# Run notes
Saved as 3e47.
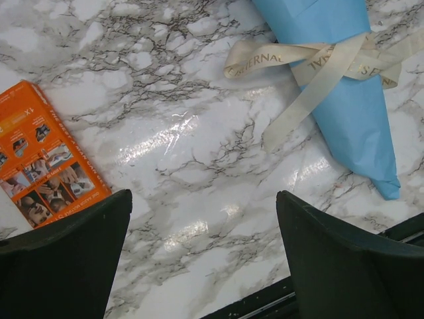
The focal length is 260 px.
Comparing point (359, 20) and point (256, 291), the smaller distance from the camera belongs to point (359, 20).
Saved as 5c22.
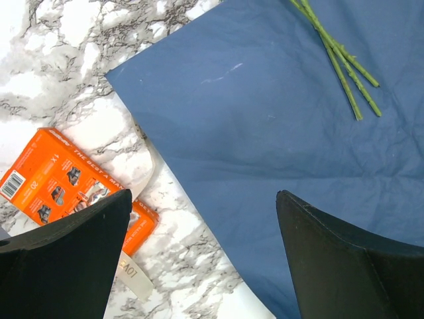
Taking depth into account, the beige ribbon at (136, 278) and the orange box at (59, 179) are 15.9 cm apart.
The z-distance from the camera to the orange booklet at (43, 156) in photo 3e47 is 31.8 cm.
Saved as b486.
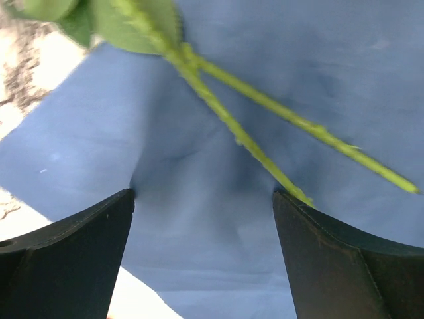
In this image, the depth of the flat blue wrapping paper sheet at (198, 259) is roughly 19.0 cm.
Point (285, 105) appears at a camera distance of 12.8 cm.
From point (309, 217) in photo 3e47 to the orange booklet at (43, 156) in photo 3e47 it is 33.1 cm.
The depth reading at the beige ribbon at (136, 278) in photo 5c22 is 33.9 cm.
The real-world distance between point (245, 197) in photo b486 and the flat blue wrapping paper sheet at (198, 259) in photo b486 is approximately 6.7 cm.
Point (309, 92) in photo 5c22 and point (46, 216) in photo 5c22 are 35.0 cm apart.
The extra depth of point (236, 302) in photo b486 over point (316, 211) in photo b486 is 9.9 cm.
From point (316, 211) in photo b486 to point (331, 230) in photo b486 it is 2.0 cm.
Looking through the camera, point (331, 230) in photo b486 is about 8.7 cm away.
